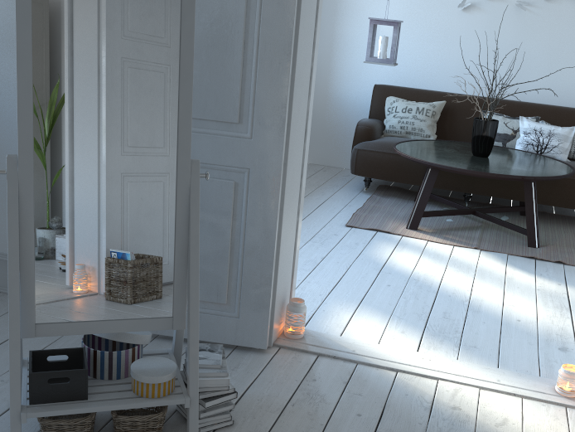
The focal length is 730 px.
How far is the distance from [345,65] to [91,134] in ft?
15.9

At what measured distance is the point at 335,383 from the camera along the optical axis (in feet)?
9.33

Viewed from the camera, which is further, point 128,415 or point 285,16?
point 285,16

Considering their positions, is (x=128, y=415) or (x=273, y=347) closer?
(x=128, y=415)

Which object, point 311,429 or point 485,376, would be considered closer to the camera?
point 311,429

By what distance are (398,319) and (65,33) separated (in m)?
2.08

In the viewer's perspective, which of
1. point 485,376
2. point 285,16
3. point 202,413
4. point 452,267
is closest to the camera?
point 202,413

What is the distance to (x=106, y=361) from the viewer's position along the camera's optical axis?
2.36 metres

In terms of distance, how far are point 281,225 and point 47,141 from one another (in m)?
1.09

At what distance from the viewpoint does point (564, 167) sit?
516 centimetres

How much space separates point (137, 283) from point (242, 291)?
0.75m

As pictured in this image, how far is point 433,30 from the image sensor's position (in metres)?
6.44

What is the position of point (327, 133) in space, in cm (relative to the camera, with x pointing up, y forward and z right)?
(78, 695, 38)

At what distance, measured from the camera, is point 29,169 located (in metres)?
2.13

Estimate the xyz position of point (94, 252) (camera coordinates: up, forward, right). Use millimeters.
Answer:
(-110, 2239, -581)

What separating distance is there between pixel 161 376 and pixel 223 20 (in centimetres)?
130

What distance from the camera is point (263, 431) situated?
8.11 feet

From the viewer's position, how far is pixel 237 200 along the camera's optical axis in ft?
9.50

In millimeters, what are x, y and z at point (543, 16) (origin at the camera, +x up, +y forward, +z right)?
(1678, 6144, 2165)

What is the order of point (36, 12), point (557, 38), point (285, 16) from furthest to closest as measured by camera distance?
point (557, 38) > point (285, 16) > point (36, 12)

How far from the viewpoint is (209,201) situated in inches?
114

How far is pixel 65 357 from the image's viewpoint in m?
2.50

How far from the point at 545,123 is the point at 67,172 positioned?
15.6 ft
